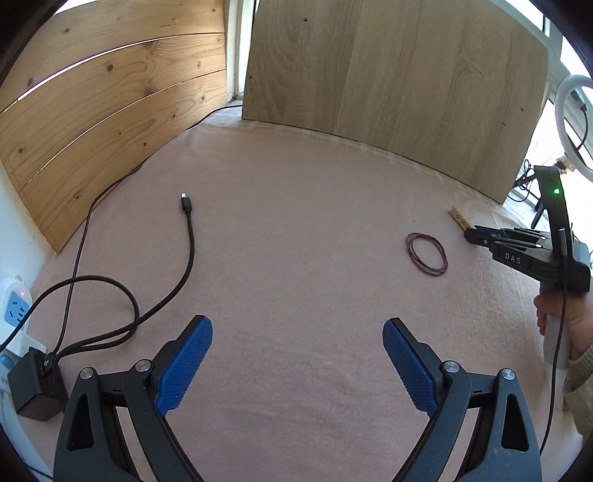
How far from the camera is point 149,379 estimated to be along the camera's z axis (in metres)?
0.06

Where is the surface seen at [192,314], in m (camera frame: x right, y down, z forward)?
(-0.076, 0.044, 0.148)

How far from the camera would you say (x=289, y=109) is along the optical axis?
33.6 cm

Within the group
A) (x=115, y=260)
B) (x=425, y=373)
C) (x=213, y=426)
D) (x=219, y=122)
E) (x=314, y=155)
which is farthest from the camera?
(x=219, y=122)

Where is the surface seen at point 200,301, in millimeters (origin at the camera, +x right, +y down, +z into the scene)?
(-72, 35, 155)

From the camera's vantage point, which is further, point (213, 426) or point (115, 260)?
point (115, 260)

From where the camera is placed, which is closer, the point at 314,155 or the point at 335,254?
the point at 335,254

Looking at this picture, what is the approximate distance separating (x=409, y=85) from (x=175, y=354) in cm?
42.2

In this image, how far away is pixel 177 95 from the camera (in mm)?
268

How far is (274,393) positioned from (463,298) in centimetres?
19.3

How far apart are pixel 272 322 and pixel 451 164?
1.300 feet

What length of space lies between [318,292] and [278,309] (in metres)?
0.03

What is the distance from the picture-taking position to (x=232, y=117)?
1.204ft

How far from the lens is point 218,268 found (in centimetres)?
17.3

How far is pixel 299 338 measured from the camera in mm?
148

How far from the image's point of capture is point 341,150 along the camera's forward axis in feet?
1.04

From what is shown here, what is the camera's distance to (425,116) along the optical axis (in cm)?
28.3

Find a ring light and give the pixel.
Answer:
(573, 115)
